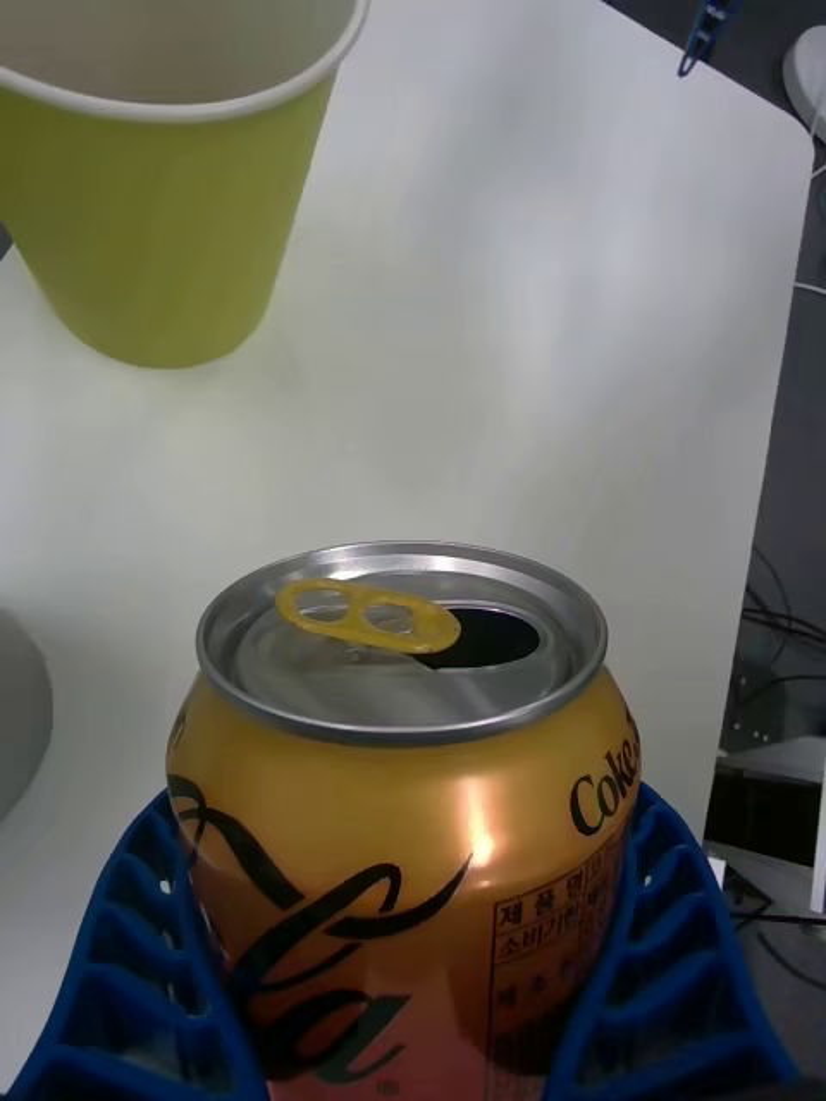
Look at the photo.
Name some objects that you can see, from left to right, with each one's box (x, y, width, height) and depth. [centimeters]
green paper cup: [0, 0, 368, 366], 26.5 cm
black cable: [743, 587, 83, 51], 157.2 cm

